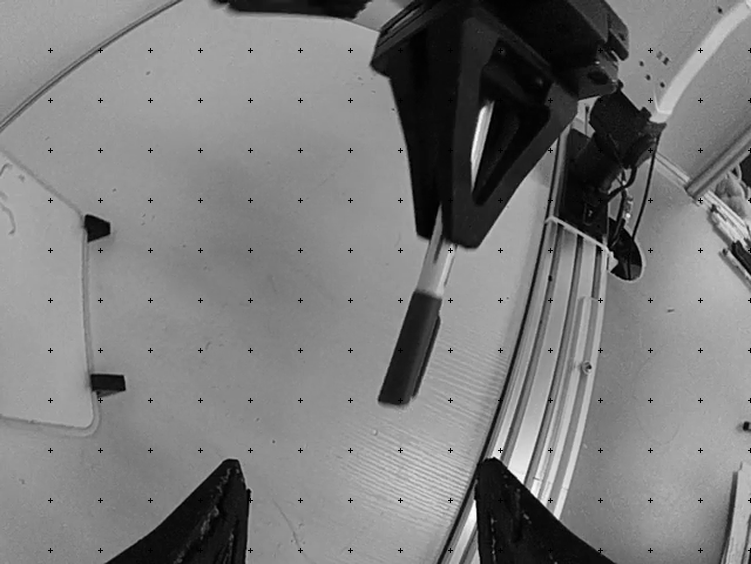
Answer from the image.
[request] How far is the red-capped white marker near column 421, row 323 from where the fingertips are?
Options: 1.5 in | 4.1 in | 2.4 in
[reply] 2.4 in
